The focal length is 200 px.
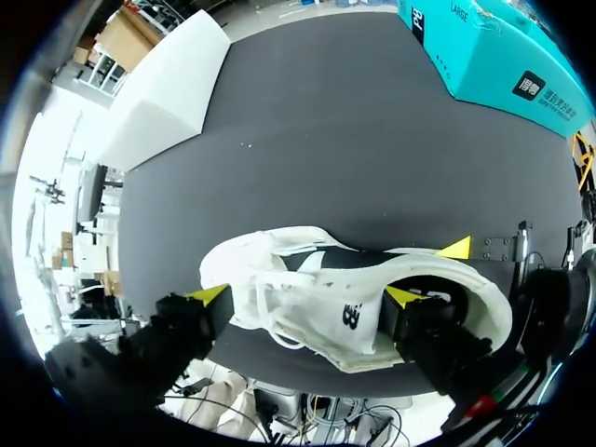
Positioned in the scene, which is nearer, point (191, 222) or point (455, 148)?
point (455, 148)

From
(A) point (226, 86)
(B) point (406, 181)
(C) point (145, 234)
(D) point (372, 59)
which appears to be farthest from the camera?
(C) point (145, 234)

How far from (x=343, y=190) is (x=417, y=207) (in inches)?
3.32

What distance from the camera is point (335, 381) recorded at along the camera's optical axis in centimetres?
18.6

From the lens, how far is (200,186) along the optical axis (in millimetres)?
277

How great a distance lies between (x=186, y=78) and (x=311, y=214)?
0.322 m

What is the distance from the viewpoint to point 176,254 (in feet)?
0.932

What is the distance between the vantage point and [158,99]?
190mm

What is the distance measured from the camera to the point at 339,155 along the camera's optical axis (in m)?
0.214

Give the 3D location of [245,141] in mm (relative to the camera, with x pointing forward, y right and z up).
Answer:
(258, -81, 113)

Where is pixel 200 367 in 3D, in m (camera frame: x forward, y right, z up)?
(1.155, -0.871, -1.270)

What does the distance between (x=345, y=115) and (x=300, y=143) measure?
6.8 centimetres

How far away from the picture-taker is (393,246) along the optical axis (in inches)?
7.38

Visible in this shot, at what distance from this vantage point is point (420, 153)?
185 mm

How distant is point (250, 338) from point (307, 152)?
25.5 cm

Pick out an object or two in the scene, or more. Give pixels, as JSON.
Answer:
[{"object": "tongue", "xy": [349, 318]}]

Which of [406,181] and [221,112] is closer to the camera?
[406,181]

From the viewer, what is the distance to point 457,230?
0.541 feet
